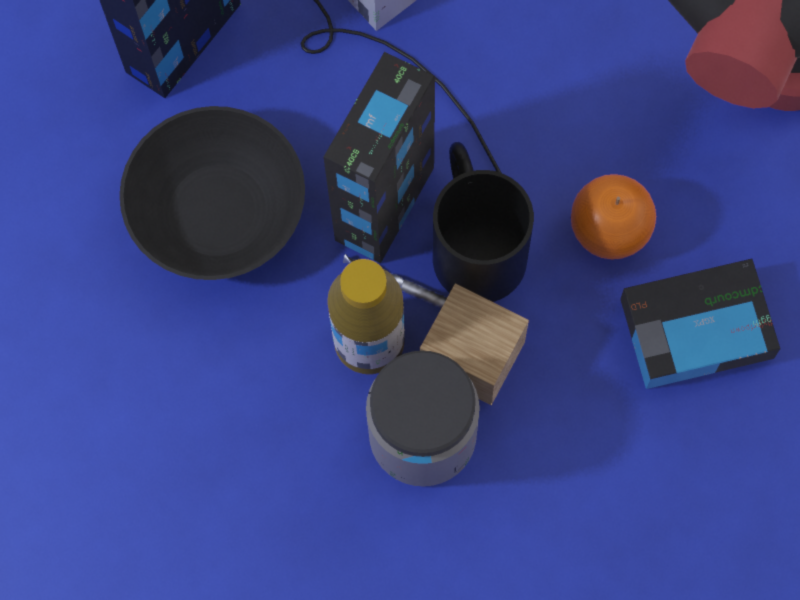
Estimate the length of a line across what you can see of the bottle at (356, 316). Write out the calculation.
True size ~ 4.9 cm
Opposite edges: (330, 317), (403, 315)
Apparent size = sqrt((403 - 330)**2 + (317 - 315)**2) = 73 px
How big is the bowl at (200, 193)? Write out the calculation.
True size ~ 13.2 cm
Opposite edges: (120, 193), (304, 193)
Apparent size = 304 - 120 = 184 px
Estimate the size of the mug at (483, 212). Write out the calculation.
True size ~ 8.8 cm
Opposite edges: (471, 291), (491, 170)
Apparent size = sqrt((491 - 471)**2 + (291 - 170)**2) = 123 px
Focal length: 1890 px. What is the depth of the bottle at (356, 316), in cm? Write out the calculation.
Distance = focal length * true size / apparent size = 1890 * 4.9 / 73 = 126.9 cm
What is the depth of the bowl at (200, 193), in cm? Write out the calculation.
Distance = focal length * true size / apparent size = 1890 * 13.2 / 184 = 135.6 cm
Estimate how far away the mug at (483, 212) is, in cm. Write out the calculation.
Distance = focal length * true size / apparent size = 1890 * 8.8 / 123 = 135.2 cm
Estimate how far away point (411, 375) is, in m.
1.254
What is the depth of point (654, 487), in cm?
133.0
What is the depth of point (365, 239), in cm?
134.7
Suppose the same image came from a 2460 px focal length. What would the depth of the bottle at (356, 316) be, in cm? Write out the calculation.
Distance = focal length * true size / apparent size = 2460 * 4.9 / 73 = 165.1 cm
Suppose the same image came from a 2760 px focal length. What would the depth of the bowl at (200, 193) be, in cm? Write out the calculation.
Distance = focal length * true size / apparent size = 2760 * 13.2 / 184 = 198.0 cm
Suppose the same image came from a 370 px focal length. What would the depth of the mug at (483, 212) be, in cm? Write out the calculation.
Distance = focal length * true size / apparent size = 370 * 8.8 / 123 = 26.5 cm
